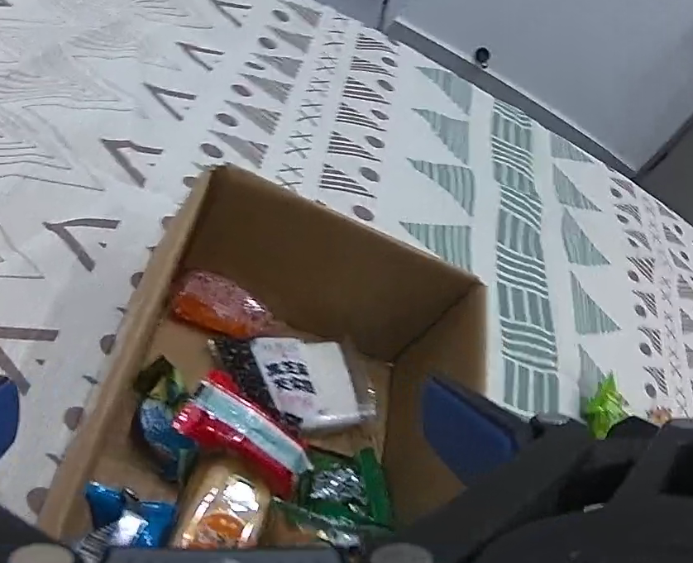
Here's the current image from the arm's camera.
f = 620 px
| cardboard box in view | Yes. |
| the orange snack at (221, 302)–the surface at (177, 408) distance | 7.4cm. |
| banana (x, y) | No banana in view. |
| the yellow-orange packet at (221, 514) z-depth | 25.5cm. |
| estimated 3D distance, the surface at (7, 366) to the surface at (69, 31) | 30.3cm. |
